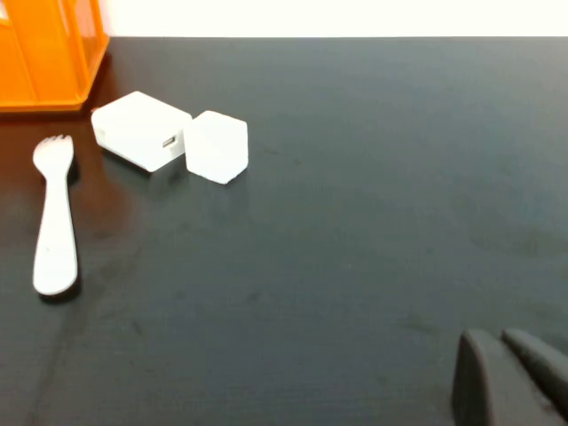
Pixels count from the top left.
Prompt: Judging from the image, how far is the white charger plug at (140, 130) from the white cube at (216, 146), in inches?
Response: About 2.2 in, straight-line.

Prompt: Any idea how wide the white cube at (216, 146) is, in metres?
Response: The white cube at (216, 146): about 0.042 m.

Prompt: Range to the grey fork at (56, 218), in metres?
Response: About 0.323 m from the camera.

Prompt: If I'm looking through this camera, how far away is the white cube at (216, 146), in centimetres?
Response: 34.9 cm from the camera.

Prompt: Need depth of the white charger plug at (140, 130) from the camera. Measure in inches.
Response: The depth is 14.3 in.

